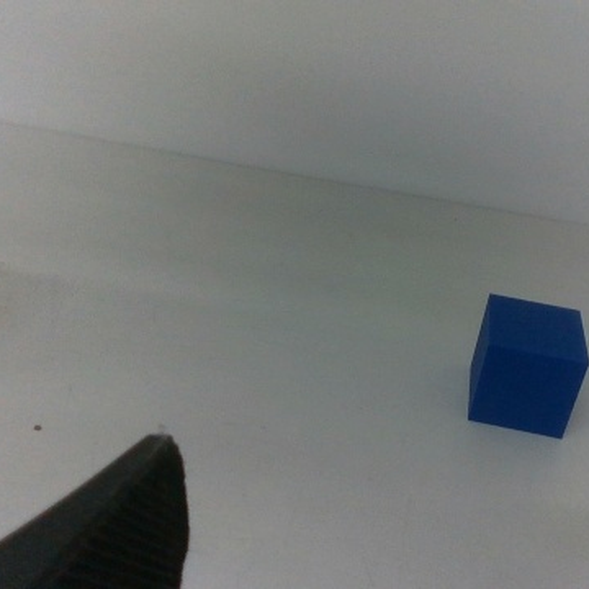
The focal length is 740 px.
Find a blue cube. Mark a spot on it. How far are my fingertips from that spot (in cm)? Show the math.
Where the fingertips would meet: pixel (408, 497), depth ≈ 11.9 cm
Blue cube: pixel (530, 350), depth ≈ 35.6 cm
Forward = object depth − fingertip depth = 35.6 − 11.9 = 23.7 cm
Right of the fingertips ≈ 7.4 cm
Down from the fingertips ≈ -0.7 cm
Distance = √(forward² + right² + down²) = √(23.7² + 7.4² + (-0.7)²) = 24.8 cm
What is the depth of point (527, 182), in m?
0.614
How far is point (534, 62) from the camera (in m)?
0.564
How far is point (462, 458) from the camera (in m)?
0.361
